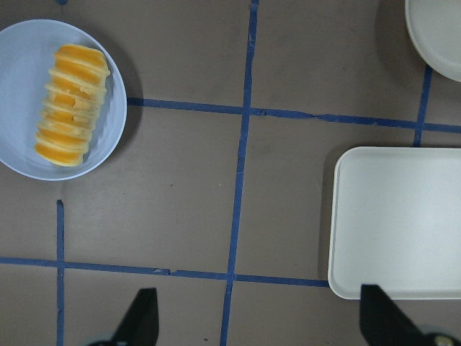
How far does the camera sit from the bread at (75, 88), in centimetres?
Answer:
40.0
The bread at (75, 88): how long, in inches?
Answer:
5.8
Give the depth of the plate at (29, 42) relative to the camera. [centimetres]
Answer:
42.6
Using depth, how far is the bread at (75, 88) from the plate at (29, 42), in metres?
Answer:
0.100
